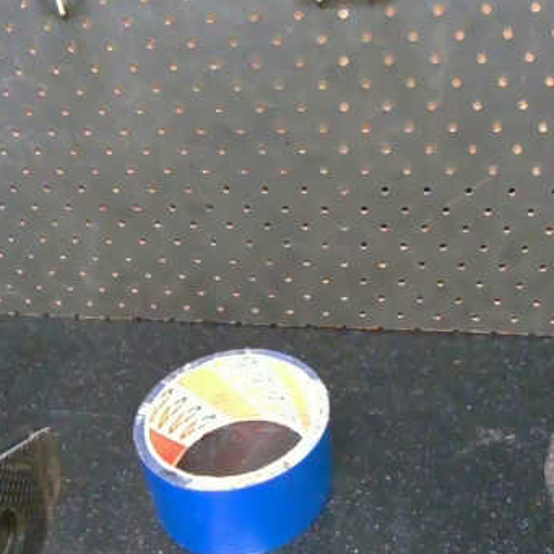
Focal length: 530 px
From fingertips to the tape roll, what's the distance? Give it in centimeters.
~21.4 centimeters.
